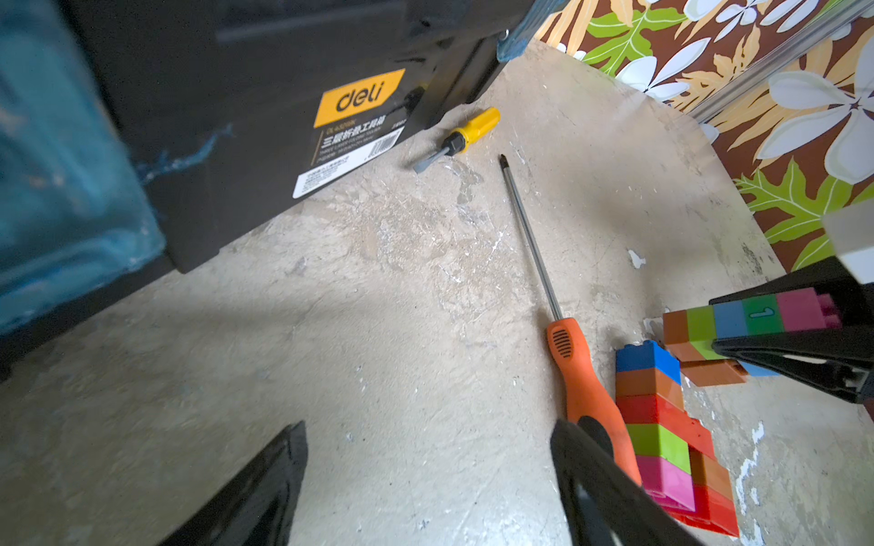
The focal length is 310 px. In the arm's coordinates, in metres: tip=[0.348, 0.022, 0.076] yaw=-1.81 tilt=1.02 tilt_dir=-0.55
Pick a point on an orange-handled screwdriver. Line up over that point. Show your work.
Orange-handled screwdriver: at (590, 402)
Where the gripper would land: (372, 439)
Offset right in the picture ~ 0.134 m
Offset up in the picture ~ 0.018 m
Picture right, in the arm's axes = (cos(yaw), sin(yaw)) = (cos(-1.81), sin(-1.81)) = (-0.237, -0.972)
Picture up, in the arm's axes = (-sin(yaw), cos(yaw)) = (0.972, -0.237)
Move = offset right * picture right + offset up * picture up = 0.134 * (-0.237, -0.972) + 0.018 * (0.972, -0.237) = (-0.014, -0.135) m
Goal = tip + move = (0.348, 0.022) + (-0.014, -0.135) = (0.334, -0.113) m
Length of the move = sqrt((-0.014)**2 + (-0.135)**2) = 0.136 m
Already lined up (within 0.02 m)? 0.136 >= 0.02, so no
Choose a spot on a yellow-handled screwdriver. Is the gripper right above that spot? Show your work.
Yellow-handled screwdriver: at (465, 135)
Where the gripper would land: (372, 439)
Offset right in the picture ~ 0.053 m
Offset up in the picture ~ 0.202 m
Picture right, in the arm's axes = (cos(yaw), sin(yaw)) = (cos(-1.81), sin(-1.81)) = (-0.237, -0.972)
Picture up, in the arm's axes = (-sin(yaw), cos(yaw)) = (0.972, -0.237)
Move = offset right * picture right + offset up * picture up = 0.053 * (-0.237, -0.972) + 0.202 * (0.972, -0.237) = (0.184, -0.099) m
Goal = tip + move = (0.348, 0.022) + (0.184, -0.099) = (0.532, -0.077) m
Length of the move = sqrt(0.184**2 + (-0.099)**2) = 0.209 m
Lined up (within 0.02 m)? 0.209 >= 0.02, so no
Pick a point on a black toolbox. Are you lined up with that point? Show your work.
Black toolbox: at (259, 95)
Where the gripper would land: (372, 439)
Offset right in the picture ~ -0.065 m
Offset up in the picture ~ 0.073 m
Picture right, in the arm's axes = (cos(yaw), sin(yaw)) = (cos(-1.81), sin(-1.81)) = (-0.237, -0.972)
Picture up, in the arm's axes = (-sin(yaw), cos(yaw)) = (0.972, -0.237)
Move = offset right * picture right + offset up * picture up = -0.065 * (-0.237, -0.972) + 0.073 * (0.972, -0.237) = (0.086, 0.046) m
Goal = tip + move = (0.348, 0.022) + (0.086, 0.046) = (0.434, 0.068) m
Length of the move = sqrt(0.086**2 + 0.046**2) = 0.098 m
Lined up (within 0.02 m)? 0.098 >= 0.02, so no
